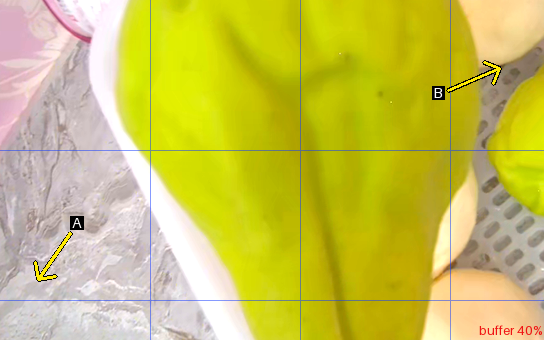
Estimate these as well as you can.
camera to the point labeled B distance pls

9.3 inches

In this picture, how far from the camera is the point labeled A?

18.5 inches

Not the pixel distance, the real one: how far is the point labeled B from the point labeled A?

18.3 inches

